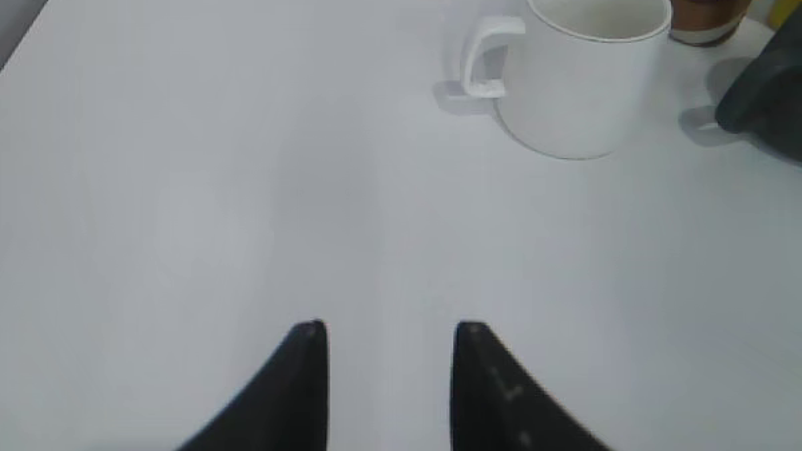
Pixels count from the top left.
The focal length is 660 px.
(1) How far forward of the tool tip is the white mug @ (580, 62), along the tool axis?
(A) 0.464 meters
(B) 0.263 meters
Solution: B
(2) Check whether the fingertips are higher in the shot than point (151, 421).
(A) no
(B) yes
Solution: B
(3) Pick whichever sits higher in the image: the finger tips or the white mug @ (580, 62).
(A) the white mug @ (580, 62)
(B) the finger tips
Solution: A
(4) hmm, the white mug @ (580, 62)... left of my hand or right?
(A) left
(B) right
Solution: B
